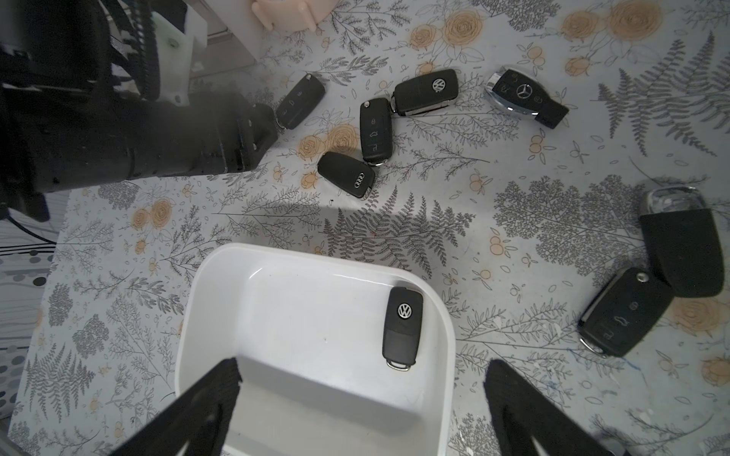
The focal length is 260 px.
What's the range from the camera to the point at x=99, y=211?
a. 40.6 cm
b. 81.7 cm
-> a
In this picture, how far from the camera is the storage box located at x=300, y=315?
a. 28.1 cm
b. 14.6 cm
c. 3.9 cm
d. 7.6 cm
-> a
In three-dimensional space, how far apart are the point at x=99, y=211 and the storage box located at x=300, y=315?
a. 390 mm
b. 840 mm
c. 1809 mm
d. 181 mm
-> a
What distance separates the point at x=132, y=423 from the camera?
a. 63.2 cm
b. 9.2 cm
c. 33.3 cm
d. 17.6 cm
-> c
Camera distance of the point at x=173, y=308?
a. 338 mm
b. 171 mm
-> a
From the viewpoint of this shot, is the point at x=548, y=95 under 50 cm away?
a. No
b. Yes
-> b
